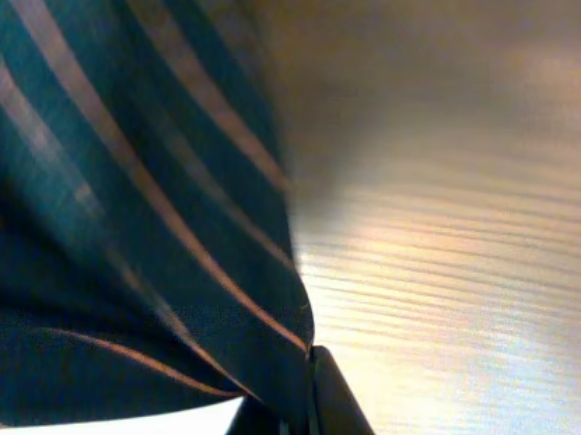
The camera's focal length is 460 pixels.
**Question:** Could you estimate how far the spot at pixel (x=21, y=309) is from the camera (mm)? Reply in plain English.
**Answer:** In camera coordinates, the spot at pixel (x=21, y=309) has a depth of 135 mm.

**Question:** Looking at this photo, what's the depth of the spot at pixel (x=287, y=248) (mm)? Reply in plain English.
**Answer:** The photo places the spot at pixel (x=287, y=248) at a depth of 133 mm.

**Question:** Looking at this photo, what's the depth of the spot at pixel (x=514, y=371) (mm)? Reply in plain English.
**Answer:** As far as I can tell, the spot at pixel (x=514, y=371) is 175 mm from the camera.

